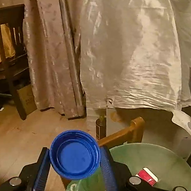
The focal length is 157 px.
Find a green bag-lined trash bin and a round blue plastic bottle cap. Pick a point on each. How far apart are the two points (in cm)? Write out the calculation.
Green bag-lined trash bin: at (171, 163), depth ≈ 29.4 cm
Round blue plastic bottle cap: at (74, 154), depth ≈ 11.8 cm
Difference in the image plane ≈ 23.3 cm
Depth difference = 29.4 - 11.8 = 17.6 cm
Distance = √(difference in the image plane² + depth difference²) = √(23.3² + 17.6²) = 29.2 cm
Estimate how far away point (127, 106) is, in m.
0.464
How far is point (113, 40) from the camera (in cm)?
52.2
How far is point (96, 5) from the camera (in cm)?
60.7
